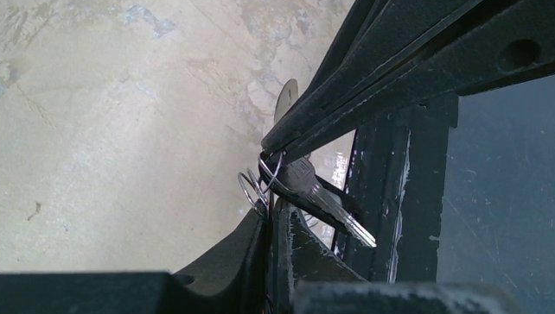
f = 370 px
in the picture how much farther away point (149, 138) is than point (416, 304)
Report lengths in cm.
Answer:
34.3
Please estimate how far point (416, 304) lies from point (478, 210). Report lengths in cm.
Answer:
44.2
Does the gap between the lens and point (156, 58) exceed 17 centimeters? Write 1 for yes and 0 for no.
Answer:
1
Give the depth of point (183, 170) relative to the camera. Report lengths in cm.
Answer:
37.1
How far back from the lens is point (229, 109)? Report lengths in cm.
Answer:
40.3
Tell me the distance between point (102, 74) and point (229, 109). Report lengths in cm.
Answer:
13.5
